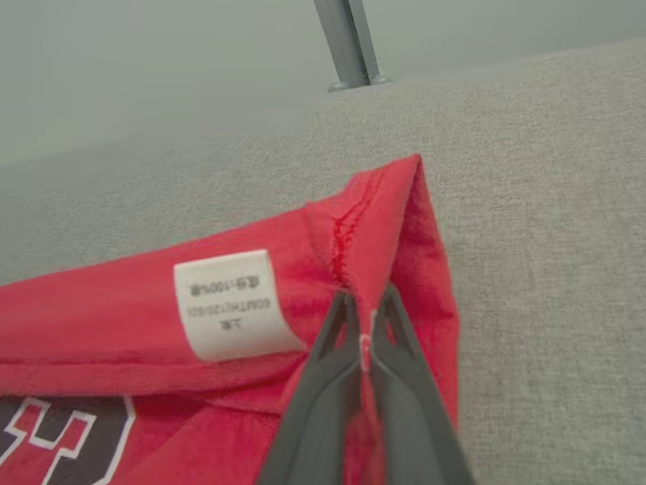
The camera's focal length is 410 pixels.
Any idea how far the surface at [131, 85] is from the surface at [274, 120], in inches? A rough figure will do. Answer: About 22 inches.
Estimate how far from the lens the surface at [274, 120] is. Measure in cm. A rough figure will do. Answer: About 33 centimeters.
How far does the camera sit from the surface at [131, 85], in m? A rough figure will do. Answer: About 0.77 meters.
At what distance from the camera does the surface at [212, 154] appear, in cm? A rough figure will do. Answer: About 31 centimeters.
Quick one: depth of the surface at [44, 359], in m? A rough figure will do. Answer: About 0.16 meters.
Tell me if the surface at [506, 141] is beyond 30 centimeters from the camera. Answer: No.
